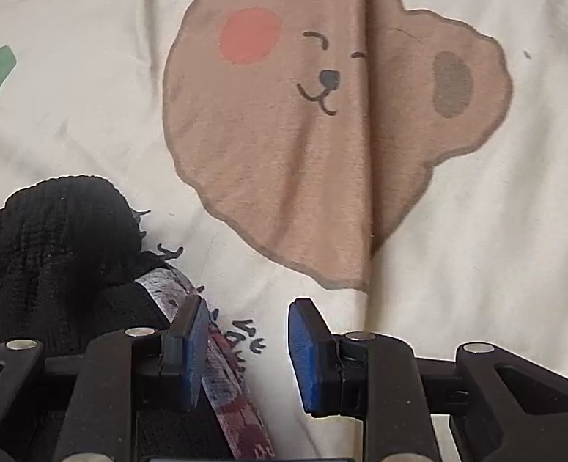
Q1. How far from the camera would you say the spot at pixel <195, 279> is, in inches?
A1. 8.9 inches

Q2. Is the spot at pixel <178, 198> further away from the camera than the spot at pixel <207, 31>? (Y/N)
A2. N

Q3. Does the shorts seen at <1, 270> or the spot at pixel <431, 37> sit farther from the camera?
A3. the spot at pixel <431, 37>

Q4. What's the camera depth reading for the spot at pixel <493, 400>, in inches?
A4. 2.9 inches

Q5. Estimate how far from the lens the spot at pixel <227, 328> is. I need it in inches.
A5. 8.4 inches

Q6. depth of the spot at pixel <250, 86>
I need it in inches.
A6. 10.3 inches

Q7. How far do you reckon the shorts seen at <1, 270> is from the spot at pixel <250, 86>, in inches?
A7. 5.7 inches

